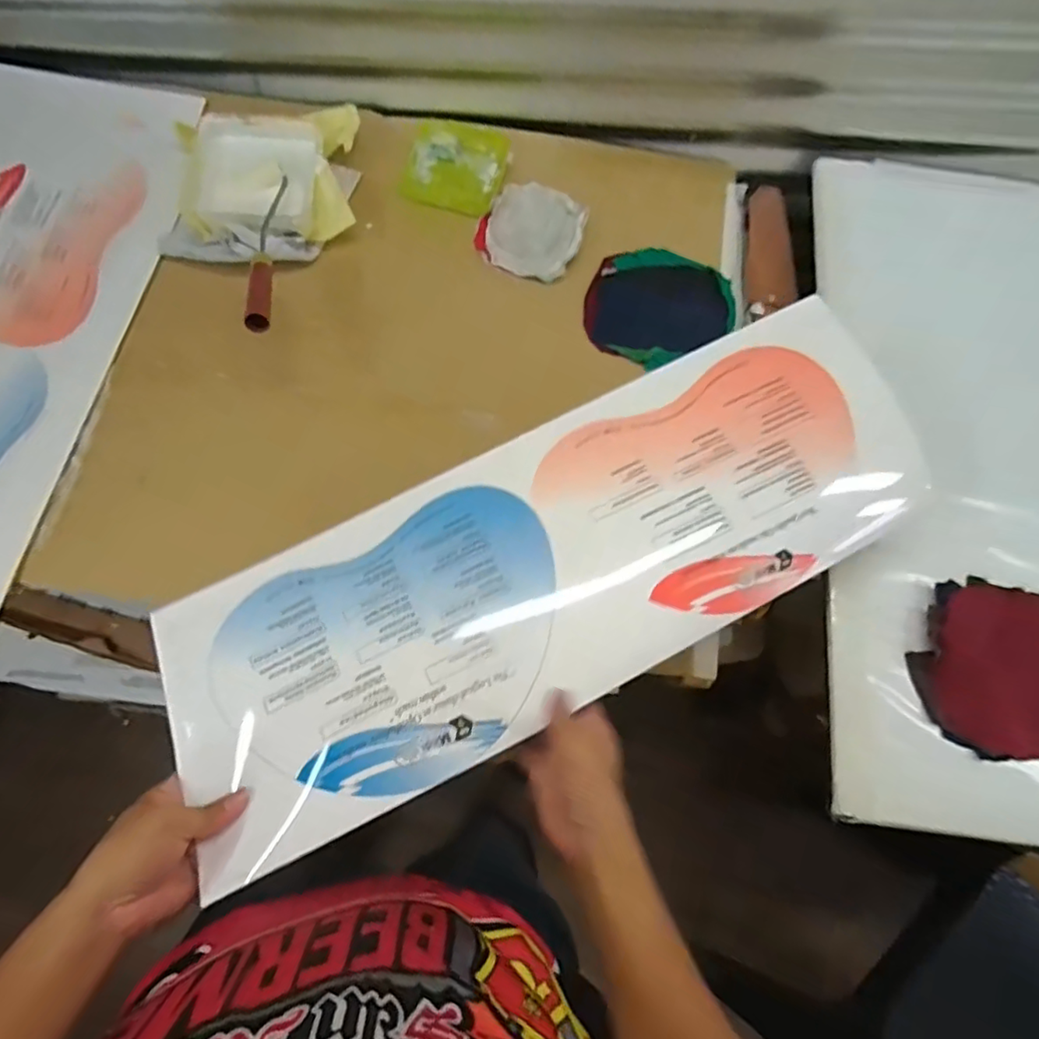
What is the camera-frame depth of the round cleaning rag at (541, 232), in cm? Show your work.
Opposite edges: (486, 217), (578, 252)
True span parallel to the image plane: about 13.1 cm
Apparent span = sqrt((578 - 486)^2 + (252 - 217)^2) = 98 px
Focal length: about 590 px
Distance from the camera = focal length * true span / apparent span = 590 * 13.1 / 98 = 78.9 cm
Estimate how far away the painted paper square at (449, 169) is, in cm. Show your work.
Opposite edges: (409, 154), (504, 179)
True span parallel to the image plane: about 13.7 cm
Apparent span = sqrt((504 - 409)^2 + (179 - 154)^2) = 98 px
Distance from the camera = focal length * true span / apparent span = 590 * 13.7 / 98 = 82.5 cm
